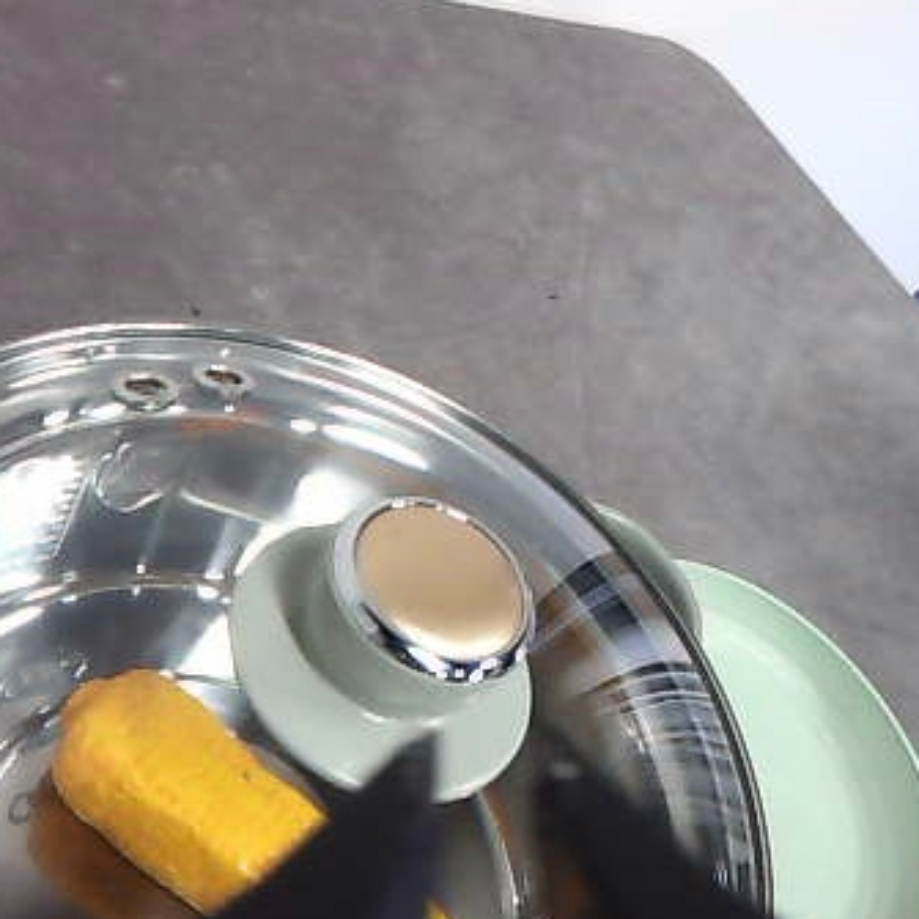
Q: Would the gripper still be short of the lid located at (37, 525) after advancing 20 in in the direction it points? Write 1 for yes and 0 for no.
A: 0
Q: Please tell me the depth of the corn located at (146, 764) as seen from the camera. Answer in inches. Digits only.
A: 12.5
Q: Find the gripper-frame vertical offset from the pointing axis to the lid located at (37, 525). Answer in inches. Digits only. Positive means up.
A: -1.7
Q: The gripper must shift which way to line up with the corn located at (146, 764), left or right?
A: left
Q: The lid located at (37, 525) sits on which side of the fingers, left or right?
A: left
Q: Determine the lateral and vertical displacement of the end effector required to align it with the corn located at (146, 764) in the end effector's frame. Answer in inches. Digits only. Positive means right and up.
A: (-3.4, -3.8)
